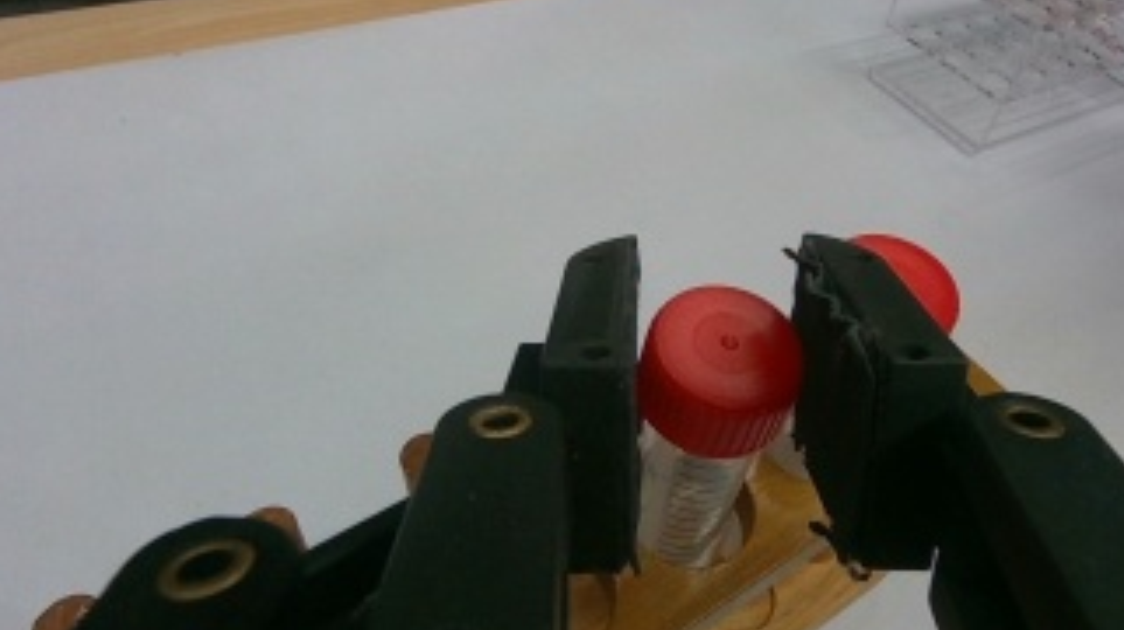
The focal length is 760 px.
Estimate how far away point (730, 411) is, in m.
0.09
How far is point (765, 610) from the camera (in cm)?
19.4
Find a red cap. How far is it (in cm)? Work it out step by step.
Position in the image: (723, 351)
Edges: (692, 453), (745, 294)
Span in pixels = sqrt((745 - 692)**2 + (453 - 294)**2) = 168 px
True span ~ 2.1 cm
Depth = focal length * true span / span in pixels = 760 * 2.1 / 168 = 9.5 cm
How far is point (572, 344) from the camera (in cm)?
7.9
